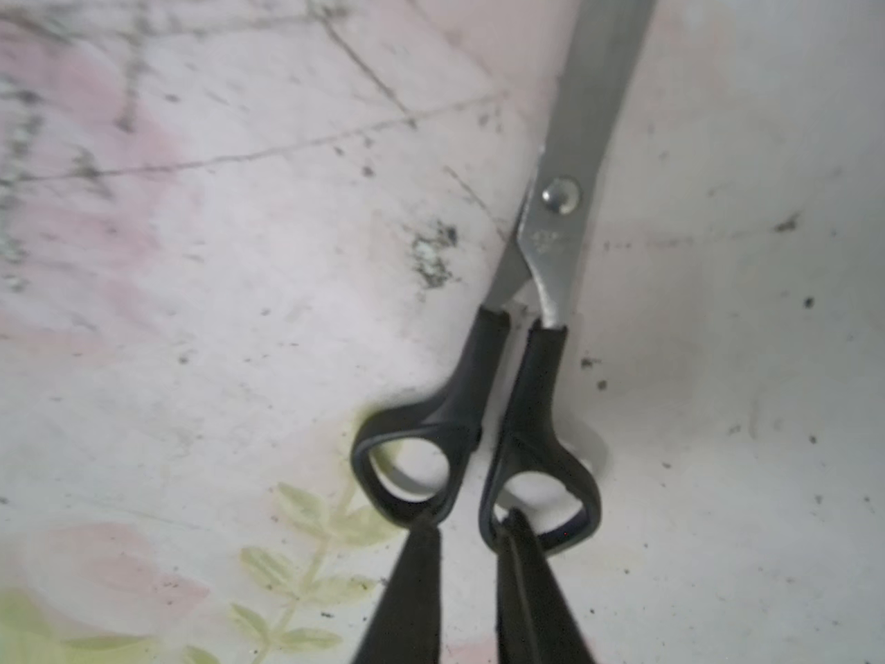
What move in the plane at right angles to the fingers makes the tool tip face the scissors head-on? Right 1.4 cm / up 5.2 cm.
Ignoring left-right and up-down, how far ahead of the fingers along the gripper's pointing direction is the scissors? About 1.6 cm.
